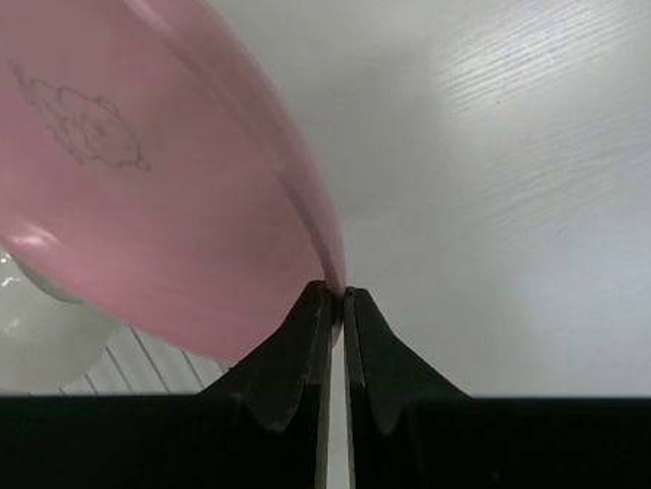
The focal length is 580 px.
1. Estimate the true distance between the spot at 640,103 and the pink plate at 84,147.
37.3 centimetres
2. Guess how far the spot at 518,38 is from the lens.
39.4 centimetres
3. Is the pink plate at 84,147 nearer the camera than the spot at 78,217, or is it the reverse?
the pink plate at 84,147
4. From the camera's viewpoint, is the spot at 47,382 closer in than the spot at 571,218?
yes
5. When you look at this picture and think about how far things are from the camera, which would you say is nearer, the spot at 525,152 or the spot at 287,296?
the spot at 287,296
6. Along the viewing direction, how far away is the spot at 640,103?
39.1 centimetres
